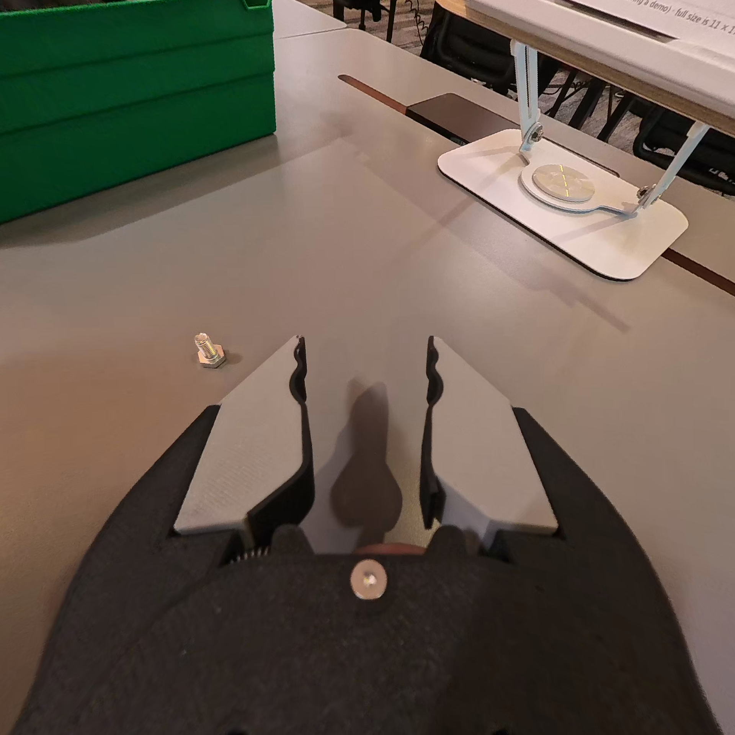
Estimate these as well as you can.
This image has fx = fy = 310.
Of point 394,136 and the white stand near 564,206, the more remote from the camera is point 394,136.
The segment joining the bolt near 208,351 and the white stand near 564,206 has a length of 33.9cm.
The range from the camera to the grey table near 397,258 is 25.1cm.
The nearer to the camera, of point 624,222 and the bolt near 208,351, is the bolt near 208,351.
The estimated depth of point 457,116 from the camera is 40.0cm.
